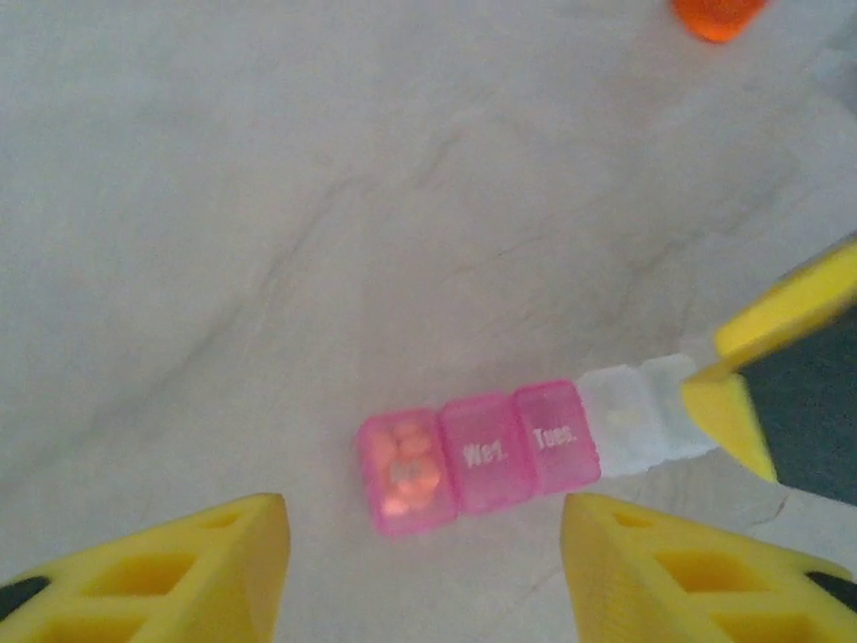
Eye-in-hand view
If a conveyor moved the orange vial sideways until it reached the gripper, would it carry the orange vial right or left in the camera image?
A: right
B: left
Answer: B
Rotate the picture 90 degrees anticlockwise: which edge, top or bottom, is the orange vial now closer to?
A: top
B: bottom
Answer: A
